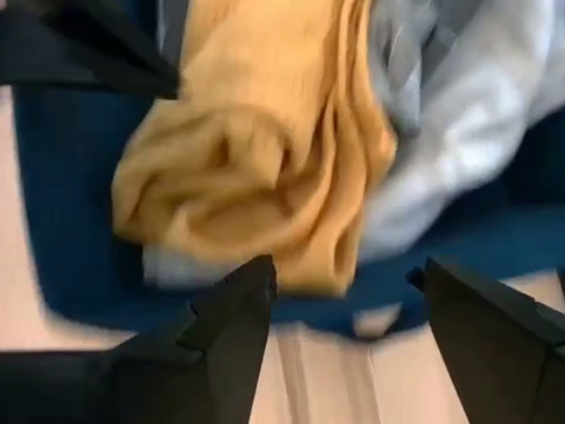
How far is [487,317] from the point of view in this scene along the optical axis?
2.75 inches

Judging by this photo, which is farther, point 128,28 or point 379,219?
point 379,219

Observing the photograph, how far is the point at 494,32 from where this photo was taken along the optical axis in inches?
7.36

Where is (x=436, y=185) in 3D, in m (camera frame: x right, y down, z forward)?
(0.077, -0.013, 0.187)

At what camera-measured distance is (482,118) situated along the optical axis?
0.184m

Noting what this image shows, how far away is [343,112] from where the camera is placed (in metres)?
0.175

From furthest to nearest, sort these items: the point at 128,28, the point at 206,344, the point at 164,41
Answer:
1. the point at 164,41
2. the point at 128,28
3. the point at 206,344

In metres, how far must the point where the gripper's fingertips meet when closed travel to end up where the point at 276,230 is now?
0.061

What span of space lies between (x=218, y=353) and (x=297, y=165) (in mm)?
106

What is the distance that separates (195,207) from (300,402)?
0.527 ft

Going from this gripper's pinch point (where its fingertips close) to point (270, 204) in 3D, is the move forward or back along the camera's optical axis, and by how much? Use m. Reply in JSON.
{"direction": "forward", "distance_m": 0.062}

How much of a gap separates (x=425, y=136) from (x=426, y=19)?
62 mm

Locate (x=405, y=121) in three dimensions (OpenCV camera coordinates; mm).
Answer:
(61, -45, 187)

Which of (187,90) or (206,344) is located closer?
(206,344)

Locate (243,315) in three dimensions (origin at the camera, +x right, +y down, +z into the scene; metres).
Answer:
(-0.008, 0.022, 0.082)

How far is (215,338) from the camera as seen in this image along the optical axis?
0.221 ft

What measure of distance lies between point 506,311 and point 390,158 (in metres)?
0.115

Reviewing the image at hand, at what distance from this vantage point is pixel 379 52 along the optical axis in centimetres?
19.4

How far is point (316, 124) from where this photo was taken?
0.564ft

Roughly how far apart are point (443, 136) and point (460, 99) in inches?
0.81

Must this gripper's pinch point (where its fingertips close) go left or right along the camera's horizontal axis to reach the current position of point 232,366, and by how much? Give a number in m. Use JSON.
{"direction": "left", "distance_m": 0.028}

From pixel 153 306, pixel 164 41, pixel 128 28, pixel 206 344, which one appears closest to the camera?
pixel 206 344

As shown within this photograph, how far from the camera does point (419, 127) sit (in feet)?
0.620

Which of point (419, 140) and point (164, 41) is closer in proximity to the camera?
point (419, 140)

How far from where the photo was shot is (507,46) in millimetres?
185

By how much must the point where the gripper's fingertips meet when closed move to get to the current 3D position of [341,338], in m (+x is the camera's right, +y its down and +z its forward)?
(0.023, 0.068, 0.153)

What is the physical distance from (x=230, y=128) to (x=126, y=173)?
0.180 ft
